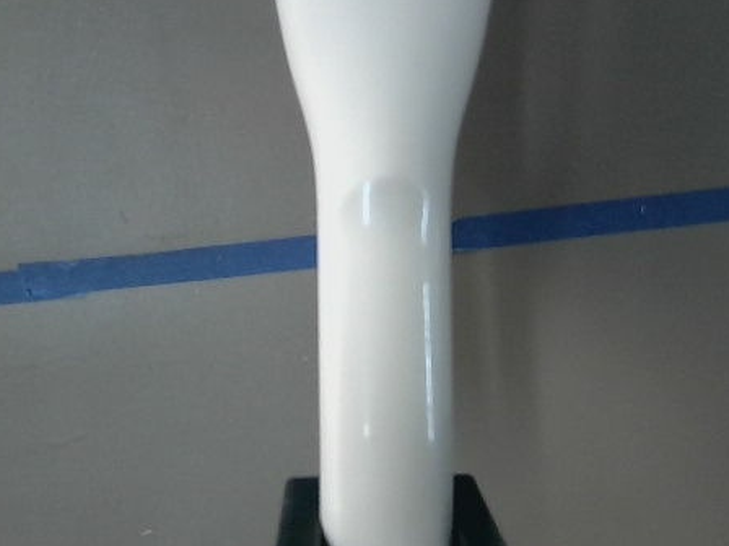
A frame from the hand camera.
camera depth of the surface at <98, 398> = 22.2 cm.
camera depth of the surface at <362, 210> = 14.2 cm.
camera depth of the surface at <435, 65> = 14.1 cm.
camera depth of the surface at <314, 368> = 22.2 cm.
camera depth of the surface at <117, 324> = 21.4 cm.
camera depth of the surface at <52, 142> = 19.3 cm.
